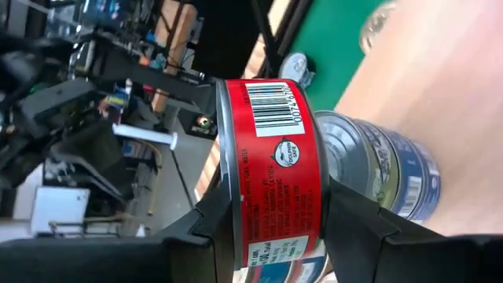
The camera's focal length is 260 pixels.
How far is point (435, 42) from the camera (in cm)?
21.6
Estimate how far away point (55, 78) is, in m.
0.291
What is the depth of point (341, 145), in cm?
15.7
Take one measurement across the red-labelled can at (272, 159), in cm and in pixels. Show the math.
Actual size ≈ 7.0 cm
Edge pixels: (261, 79), (287, 261)
Size in the image = √((287 - 261)² + (261 - 79)²) = 184 px
